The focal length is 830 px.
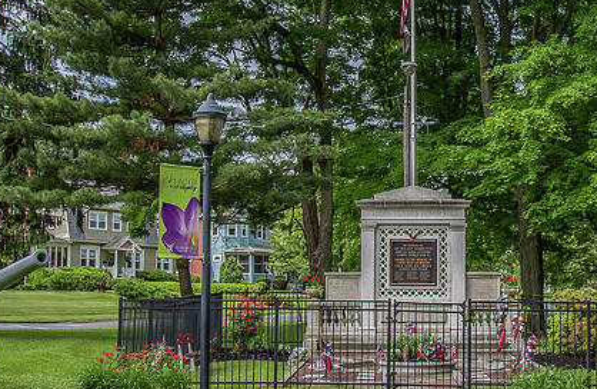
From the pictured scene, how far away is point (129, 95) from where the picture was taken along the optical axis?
75.2ft

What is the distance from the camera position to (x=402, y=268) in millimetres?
19258

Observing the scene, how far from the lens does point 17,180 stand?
79.4 feet

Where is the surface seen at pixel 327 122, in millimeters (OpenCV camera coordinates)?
(970, -2308, 26504)

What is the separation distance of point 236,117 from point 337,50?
30.9 ft

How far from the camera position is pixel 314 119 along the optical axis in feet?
76.2

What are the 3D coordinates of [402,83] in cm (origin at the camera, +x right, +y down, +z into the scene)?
(381, -406, 3002)

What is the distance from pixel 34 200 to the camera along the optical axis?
875 inches

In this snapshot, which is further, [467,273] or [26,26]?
[26,26]

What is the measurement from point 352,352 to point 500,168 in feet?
24.3

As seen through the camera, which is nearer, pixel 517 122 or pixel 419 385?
pixel 419 385

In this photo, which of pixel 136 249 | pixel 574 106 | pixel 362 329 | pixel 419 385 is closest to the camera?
pixel 419 385

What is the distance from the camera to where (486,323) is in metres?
18.2

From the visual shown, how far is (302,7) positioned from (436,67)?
17.3 feet

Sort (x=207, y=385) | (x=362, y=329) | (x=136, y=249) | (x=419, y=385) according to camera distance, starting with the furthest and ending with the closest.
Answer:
(x=136, y=249), (x=362, y=329), (x=419, y=385), (x=207, y=385)

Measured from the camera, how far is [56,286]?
52.5 metres

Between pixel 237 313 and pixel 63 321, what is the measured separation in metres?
12.4

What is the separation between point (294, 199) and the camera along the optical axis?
2288cm

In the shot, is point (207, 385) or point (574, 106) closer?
point (207, 385)

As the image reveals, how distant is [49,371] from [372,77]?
18229 mm

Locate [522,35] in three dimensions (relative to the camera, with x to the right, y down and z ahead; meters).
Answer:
(7.78, -5.57, 27.97)

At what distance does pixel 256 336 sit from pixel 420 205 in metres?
5.65

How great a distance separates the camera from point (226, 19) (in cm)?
2556
